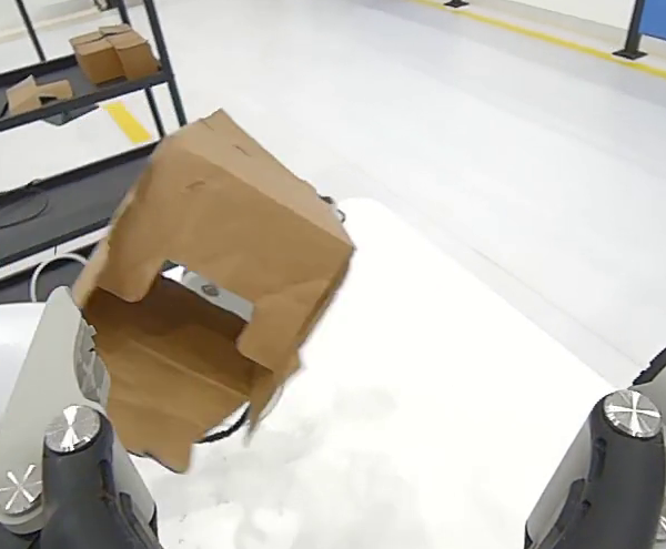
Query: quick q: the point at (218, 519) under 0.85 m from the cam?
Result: Yes.
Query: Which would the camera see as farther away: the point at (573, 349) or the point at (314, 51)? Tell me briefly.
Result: The point at (314, 51) is further away.
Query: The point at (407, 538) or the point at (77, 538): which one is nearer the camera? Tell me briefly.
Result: The point at (77, 538) is closer.
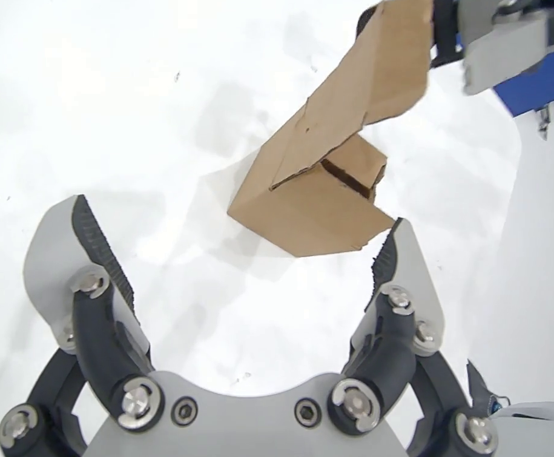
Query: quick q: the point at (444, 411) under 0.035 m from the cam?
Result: No.
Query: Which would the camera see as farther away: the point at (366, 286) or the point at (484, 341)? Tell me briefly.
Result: The point at (484, 341) is further away.
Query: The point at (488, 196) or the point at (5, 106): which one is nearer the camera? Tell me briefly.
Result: The point at (5, 106) is closer.
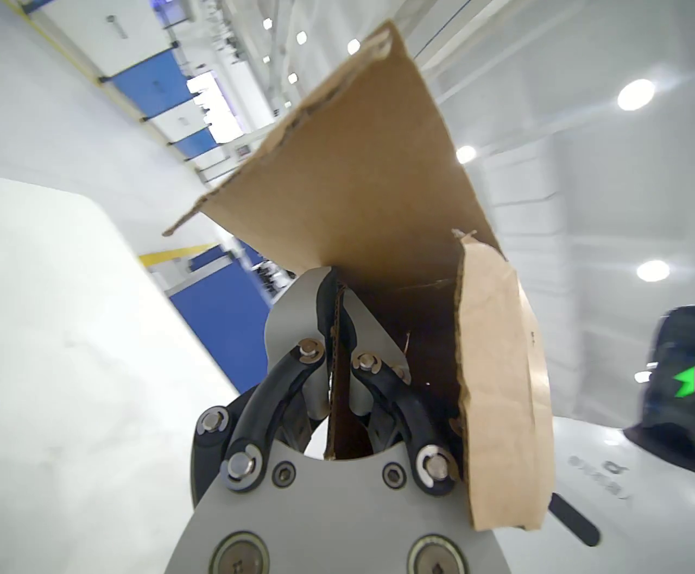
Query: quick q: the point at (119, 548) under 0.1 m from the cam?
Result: No.
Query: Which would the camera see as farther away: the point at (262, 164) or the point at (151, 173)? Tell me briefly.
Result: The point at (151, 173) is further away.
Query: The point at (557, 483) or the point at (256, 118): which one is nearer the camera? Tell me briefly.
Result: The point at (557, 483) is closer.
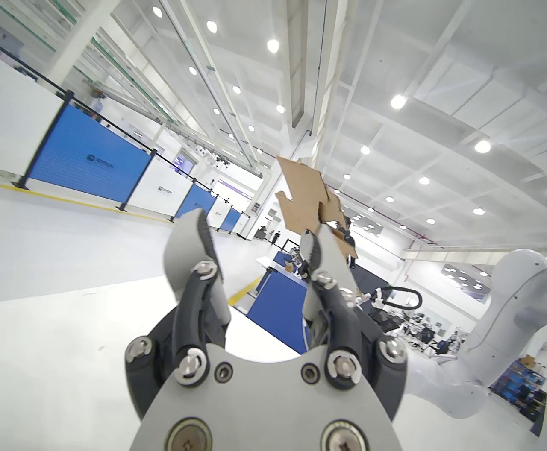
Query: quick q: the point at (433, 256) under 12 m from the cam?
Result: Yes.
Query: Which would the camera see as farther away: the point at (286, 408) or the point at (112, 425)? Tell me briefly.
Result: The point at (112, 425) is further away.
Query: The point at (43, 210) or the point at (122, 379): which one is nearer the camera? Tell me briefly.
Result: The point at (122, 379) is closer.
